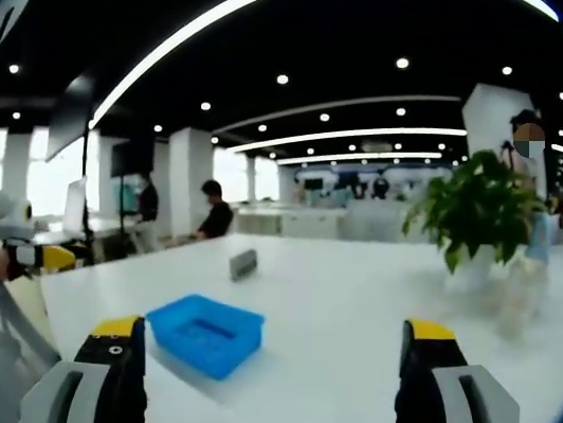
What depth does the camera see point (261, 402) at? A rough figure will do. 19 centimeters, roughly.
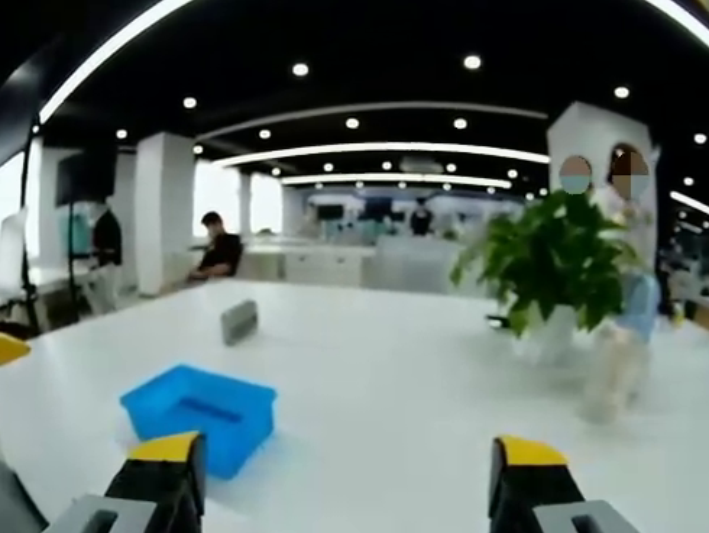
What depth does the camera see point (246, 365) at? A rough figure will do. 50 centimeters, roughly.
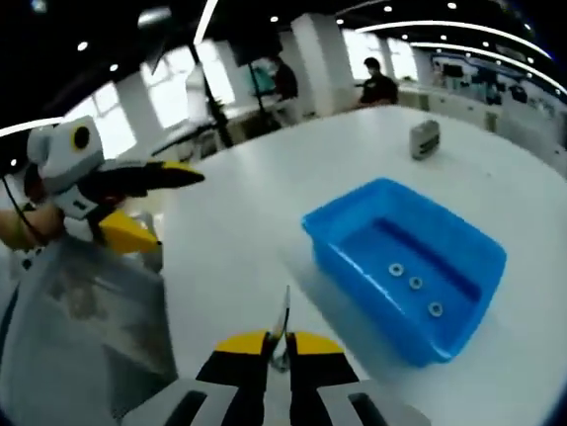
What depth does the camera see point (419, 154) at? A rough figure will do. 35 centimeters, roughly.
